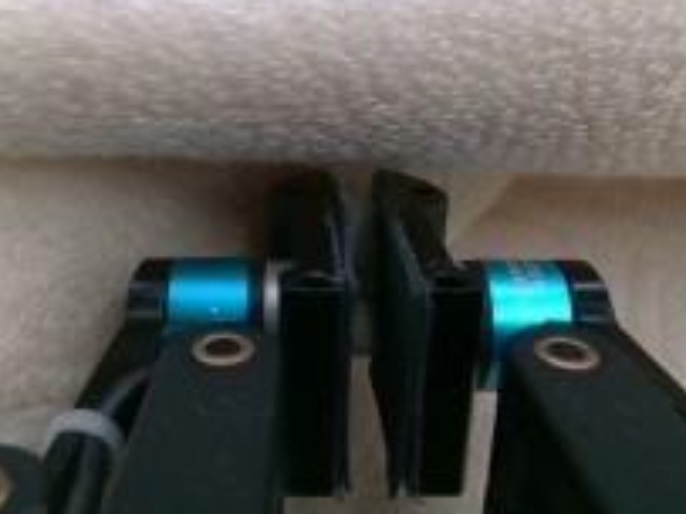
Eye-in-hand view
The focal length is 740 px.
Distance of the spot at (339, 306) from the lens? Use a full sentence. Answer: The z-distance from the camera to the spot at (339, 306) is 0.081 metres.
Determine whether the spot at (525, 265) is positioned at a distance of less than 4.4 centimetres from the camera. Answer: no
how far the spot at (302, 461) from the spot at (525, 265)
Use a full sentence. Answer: The vector from the spot at (302, 461) to the spot at (525, 265) has a length of 0.034 metres.
